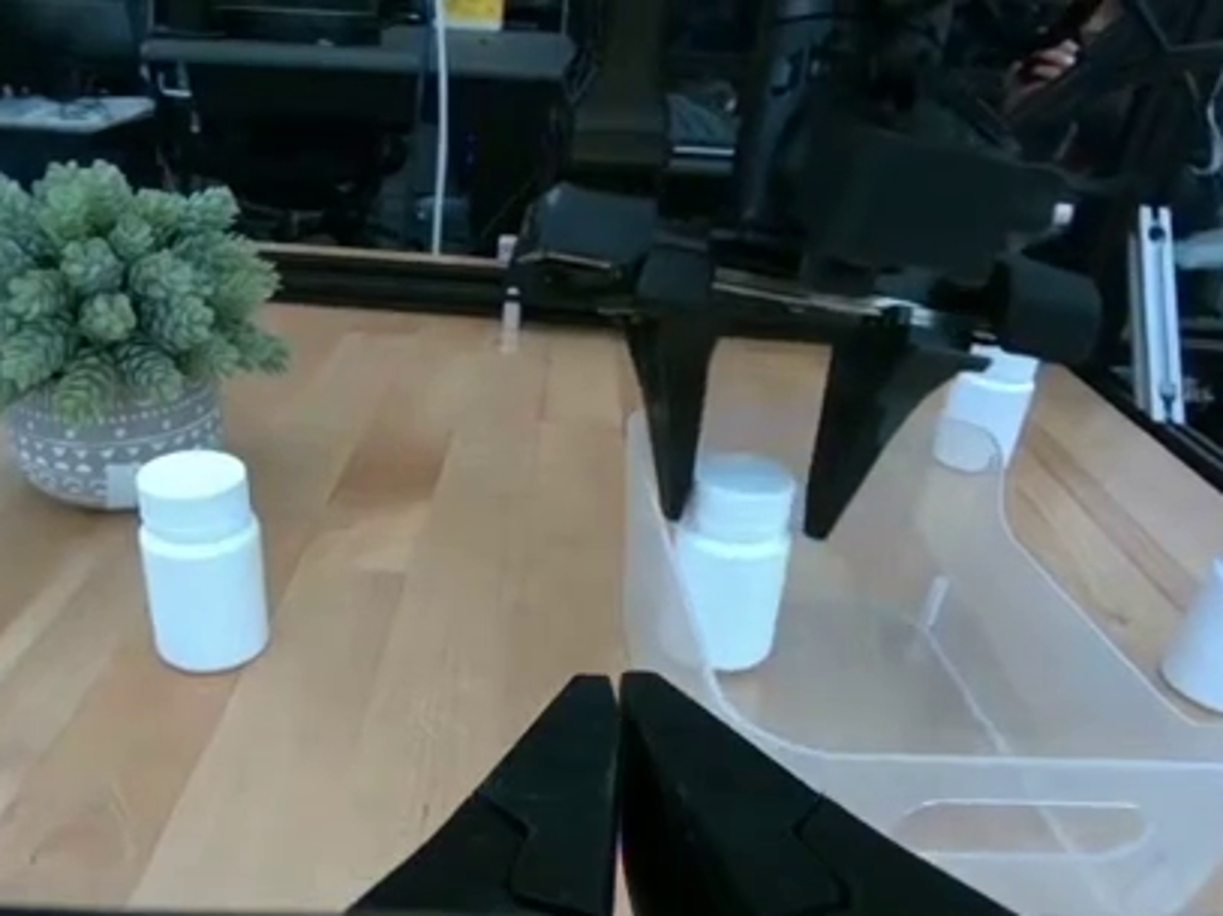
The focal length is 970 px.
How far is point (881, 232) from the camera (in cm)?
25.8
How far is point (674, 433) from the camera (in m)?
0.33
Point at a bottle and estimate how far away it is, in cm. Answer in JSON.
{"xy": [199, 536], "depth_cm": 32.9}
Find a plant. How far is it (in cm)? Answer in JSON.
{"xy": [106, 286], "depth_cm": 38.8}
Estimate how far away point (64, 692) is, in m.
0.34
